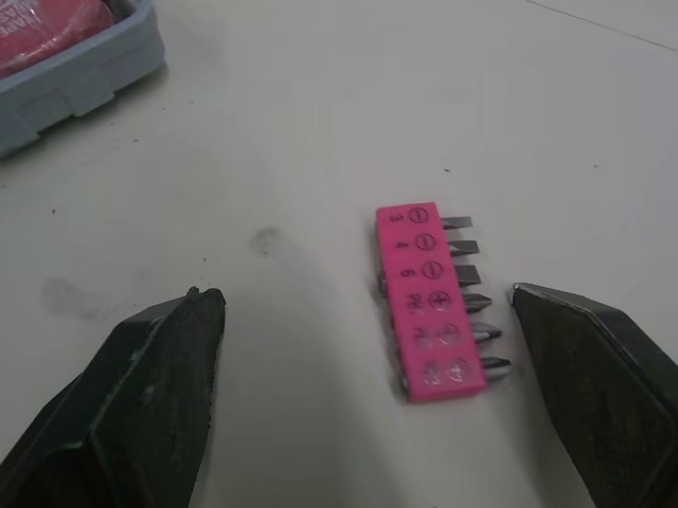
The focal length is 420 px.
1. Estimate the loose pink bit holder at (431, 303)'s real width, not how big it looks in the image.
1.6 cm
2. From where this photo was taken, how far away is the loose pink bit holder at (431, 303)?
9.2 cm
